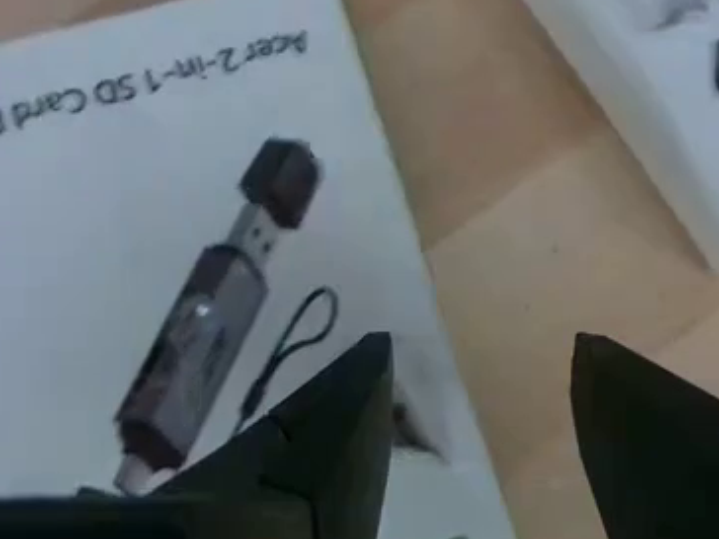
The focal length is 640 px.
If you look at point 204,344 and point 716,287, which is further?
point 716,287

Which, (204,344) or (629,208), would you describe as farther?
(629,208)

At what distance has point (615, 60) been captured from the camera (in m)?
0.117

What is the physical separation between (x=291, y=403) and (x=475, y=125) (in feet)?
0.244

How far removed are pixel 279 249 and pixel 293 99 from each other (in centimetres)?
2.6

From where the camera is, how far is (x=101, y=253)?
0.110 metres

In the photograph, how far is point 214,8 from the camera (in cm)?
11.2

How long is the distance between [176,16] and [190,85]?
0.48 inches

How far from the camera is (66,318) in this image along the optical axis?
0.109 m

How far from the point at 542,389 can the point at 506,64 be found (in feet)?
0.221

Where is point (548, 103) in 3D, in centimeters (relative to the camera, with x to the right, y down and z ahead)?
(3.9, -3.5, 13.0)

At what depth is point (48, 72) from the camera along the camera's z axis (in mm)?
111

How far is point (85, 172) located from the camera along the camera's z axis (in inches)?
4.33

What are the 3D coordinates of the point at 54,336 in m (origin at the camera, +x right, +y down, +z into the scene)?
(-0.048, 0.011, 0.109)

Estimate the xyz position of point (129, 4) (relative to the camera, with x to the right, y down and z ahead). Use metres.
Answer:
(-0.043, -0.050, 0.127)

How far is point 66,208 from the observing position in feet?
0.360

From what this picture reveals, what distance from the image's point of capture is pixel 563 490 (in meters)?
0.126

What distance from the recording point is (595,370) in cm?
9.1

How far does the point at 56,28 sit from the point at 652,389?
0.121 meters
